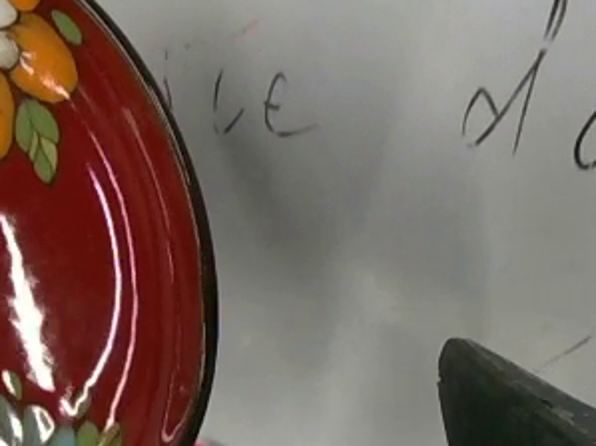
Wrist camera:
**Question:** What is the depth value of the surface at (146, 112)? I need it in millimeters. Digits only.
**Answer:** 152

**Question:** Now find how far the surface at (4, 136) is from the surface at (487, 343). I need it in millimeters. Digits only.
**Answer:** 148

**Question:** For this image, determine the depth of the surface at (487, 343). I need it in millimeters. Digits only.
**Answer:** 236

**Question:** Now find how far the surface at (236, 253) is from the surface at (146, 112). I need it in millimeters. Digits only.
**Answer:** 143

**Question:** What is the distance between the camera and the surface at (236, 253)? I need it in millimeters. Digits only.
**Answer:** 291

